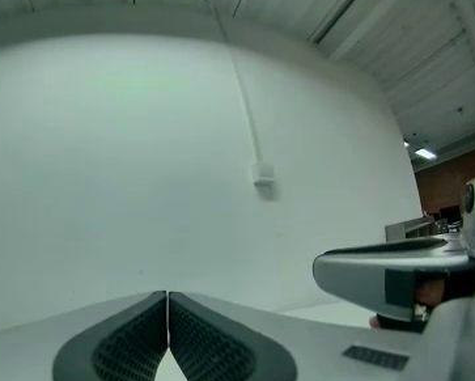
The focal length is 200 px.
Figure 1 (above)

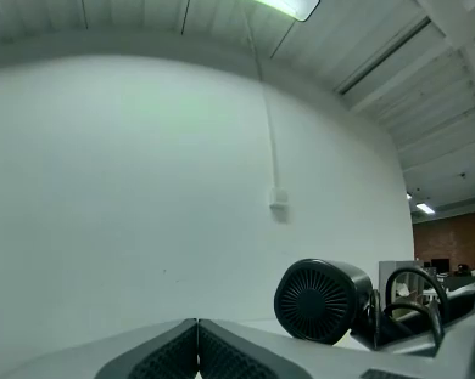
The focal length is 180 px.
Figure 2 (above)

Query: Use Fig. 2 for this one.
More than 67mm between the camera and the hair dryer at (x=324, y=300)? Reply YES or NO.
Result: YES
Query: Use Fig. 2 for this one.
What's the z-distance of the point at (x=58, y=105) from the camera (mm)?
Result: 637mm
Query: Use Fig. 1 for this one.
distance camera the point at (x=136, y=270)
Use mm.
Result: 565mm
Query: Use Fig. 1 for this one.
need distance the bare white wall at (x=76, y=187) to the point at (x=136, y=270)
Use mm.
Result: 366mm
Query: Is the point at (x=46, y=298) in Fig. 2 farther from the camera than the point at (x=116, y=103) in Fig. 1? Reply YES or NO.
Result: NO
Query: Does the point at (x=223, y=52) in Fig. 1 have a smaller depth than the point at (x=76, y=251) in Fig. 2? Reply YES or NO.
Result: NO
